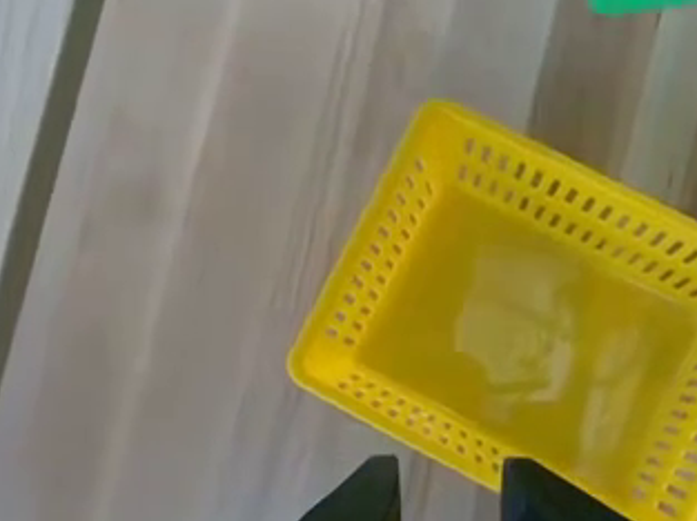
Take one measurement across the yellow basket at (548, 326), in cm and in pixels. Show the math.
Real size ≈ 11.5 cm
Opposite edges: (477, 482), (625, 187)
Apparent size = √((625 − 477)² + (482 − 187)²) = 330 px
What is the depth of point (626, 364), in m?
0.30
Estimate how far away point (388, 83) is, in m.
0.31
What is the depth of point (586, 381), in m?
0.30
